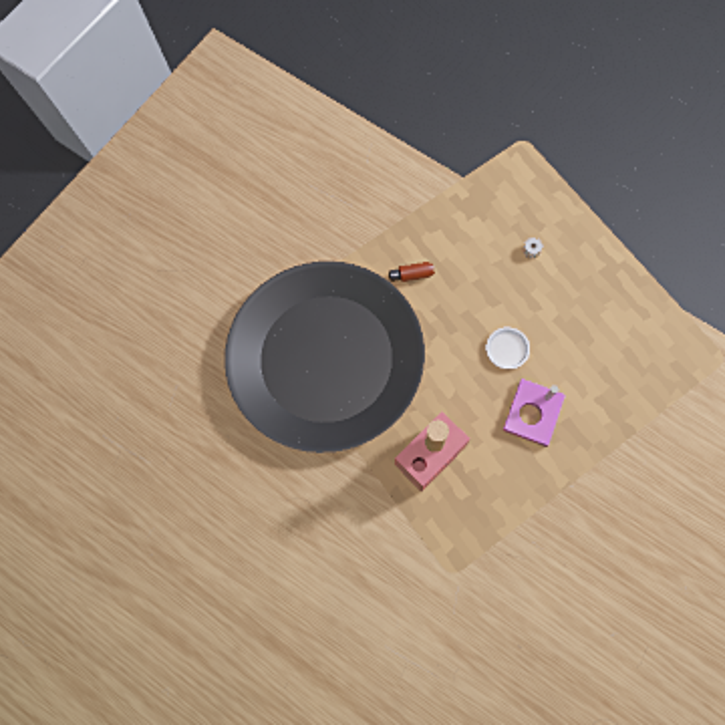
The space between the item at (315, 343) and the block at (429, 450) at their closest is 3.1 centimeters.
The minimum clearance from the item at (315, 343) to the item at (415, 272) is 1.3 centimeters.
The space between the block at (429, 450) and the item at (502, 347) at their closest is 9.2 centimeters.
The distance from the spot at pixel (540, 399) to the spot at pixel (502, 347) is 7.7 centimeters.
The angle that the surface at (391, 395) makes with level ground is 27 degrees.
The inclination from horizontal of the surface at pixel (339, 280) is 28 degrees.
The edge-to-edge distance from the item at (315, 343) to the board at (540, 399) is 10.6 centimeters.
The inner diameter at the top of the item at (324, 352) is 22.2 centimeters.
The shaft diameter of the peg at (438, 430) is 2.1 centimeters.
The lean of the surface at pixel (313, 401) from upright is 90 degrees.
